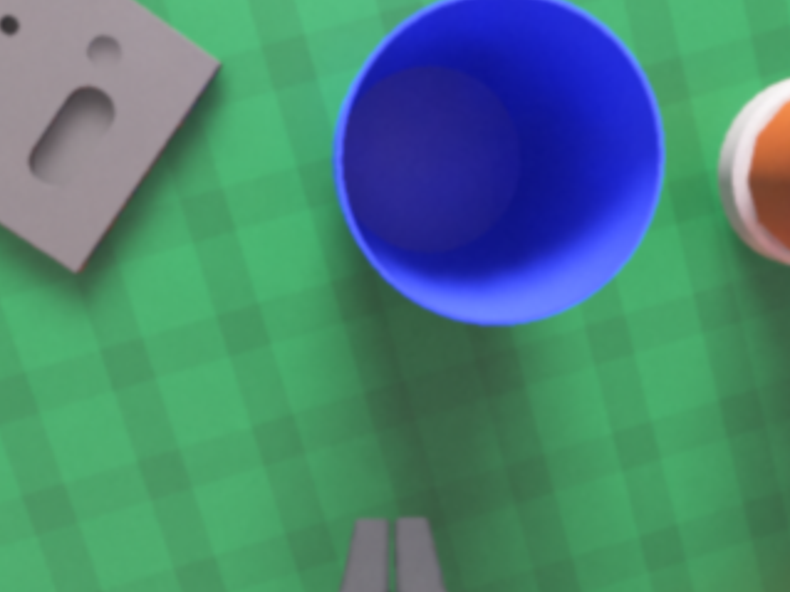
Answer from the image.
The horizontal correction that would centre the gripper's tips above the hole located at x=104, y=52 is 15.2 centimeters.
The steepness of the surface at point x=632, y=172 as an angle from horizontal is 89 degrees.
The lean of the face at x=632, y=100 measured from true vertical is 1 degree.
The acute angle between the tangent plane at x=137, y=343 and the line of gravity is 90 degrees.
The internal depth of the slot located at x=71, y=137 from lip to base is 0.7 centimeters.
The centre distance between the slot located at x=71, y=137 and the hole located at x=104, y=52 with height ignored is 3.9 centimeters.
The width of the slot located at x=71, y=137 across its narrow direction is 2.2 centimeters.
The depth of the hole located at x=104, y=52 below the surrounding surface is 0.3 centimeters.
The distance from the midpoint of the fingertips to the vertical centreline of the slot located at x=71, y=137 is 13.9 centimeters.
